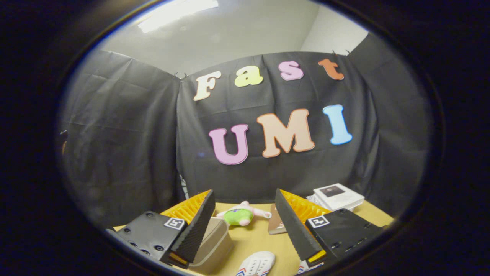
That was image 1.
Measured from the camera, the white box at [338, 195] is 43.1cm away.
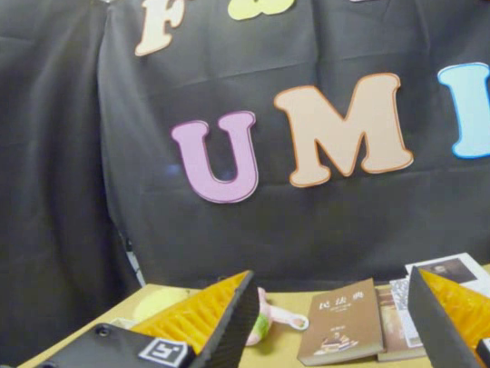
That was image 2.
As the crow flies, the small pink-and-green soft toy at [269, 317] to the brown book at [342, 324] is 16.5cm.
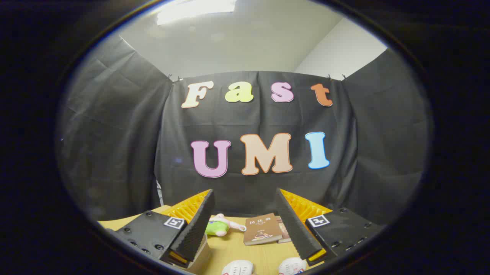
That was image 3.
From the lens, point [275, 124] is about 99.8cm away.
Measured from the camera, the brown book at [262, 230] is 47.2cm away.
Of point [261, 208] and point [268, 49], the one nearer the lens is point [261, 208].
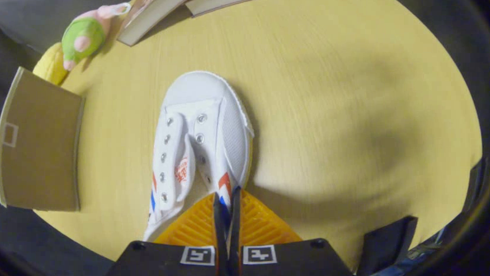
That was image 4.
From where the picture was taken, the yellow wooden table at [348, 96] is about 18.3cm away.
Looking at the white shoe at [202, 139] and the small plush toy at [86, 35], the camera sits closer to the white shoe.
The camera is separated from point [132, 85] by 27.0cm.
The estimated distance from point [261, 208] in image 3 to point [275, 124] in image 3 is 76.8cm.
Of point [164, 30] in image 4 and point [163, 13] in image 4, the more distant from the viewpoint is point [164, 30] in image 4.
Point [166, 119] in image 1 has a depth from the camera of 99.3cm.
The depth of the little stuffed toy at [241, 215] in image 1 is 47.6cm.
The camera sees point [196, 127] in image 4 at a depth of 16.4cm.
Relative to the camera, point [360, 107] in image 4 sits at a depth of 17.8cm.
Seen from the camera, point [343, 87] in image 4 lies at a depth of 18.5cm.
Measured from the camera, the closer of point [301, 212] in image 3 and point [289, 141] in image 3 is point [301, 212] in image 3.
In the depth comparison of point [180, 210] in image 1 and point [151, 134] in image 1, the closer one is point [180, 210] in image 1.
